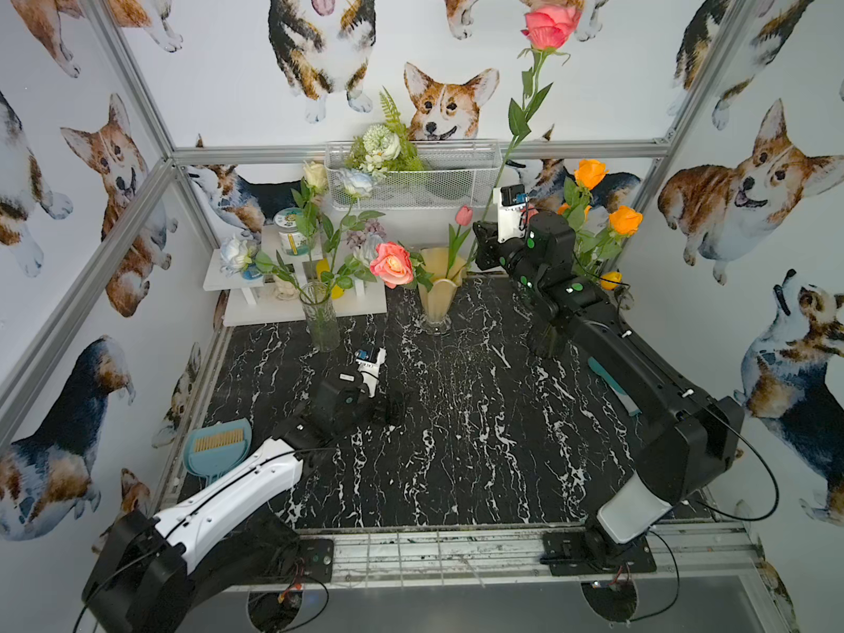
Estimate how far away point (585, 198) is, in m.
0.85
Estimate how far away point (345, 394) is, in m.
0.61
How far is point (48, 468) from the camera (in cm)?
61.2
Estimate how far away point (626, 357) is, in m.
0.51
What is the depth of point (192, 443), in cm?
90.8
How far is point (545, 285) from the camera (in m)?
0.60
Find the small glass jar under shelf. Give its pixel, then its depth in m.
(281, 290), 1.174 m
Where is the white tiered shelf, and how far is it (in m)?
(288, 275), 0.890 m
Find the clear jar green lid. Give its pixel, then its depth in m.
(291, 239), 0.933 m
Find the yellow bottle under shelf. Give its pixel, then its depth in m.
(337, 293), 1.154 m
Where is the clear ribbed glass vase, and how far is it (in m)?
(325, 332), 1.011 m
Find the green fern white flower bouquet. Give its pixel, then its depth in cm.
(386, 147), 78.9 cm
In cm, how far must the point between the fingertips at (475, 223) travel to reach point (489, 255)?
10.4
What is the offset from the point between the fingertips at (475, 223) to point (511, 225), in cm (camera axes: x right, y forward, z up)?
4.3, -9.7, -2.5
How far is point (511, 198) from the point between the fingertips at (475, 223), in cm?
13.7
